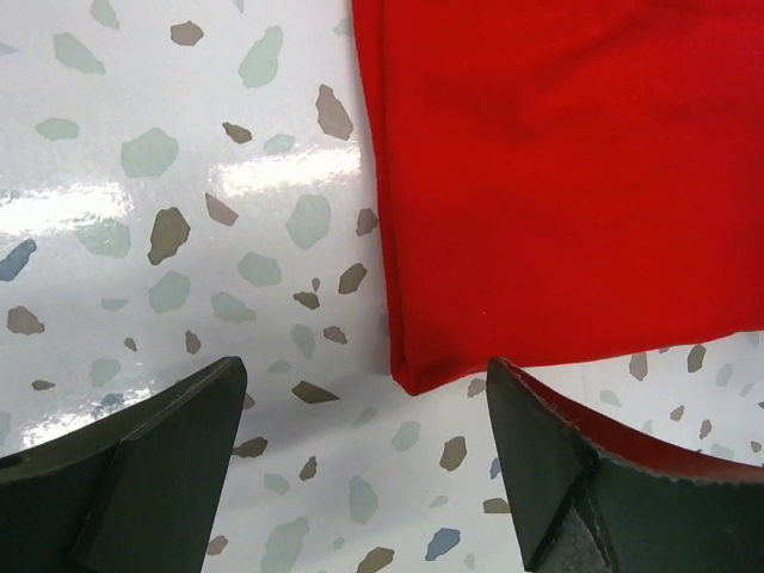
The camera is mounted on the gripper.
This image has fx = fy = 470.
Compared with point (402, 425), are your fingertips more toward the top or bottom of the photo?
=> The fingertips are closer to the top edge than point (402, 425).
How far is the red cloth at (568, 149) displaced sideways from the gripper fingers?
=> Just about 8.3 centimetres right.
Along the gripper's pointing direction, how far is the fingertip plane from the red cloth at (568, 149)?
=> That'd be 9.1 centimetres.
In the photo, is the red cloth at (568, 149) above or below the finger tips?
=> The red cloth at (568, 149) appears above the finger tips in the photo.
